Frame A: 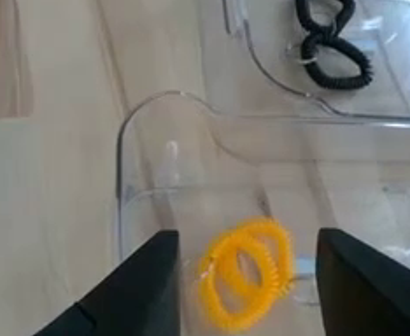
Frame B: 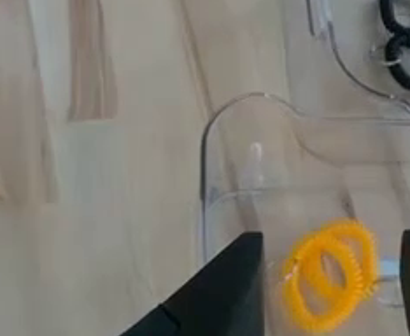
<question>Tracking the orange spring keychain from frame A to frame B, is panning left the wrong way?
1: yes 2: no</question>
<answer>1</answer>
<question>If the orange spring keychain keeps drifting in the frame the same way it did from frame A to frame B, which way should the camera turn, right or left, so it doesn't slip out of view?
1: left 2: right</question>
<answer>2</answer>
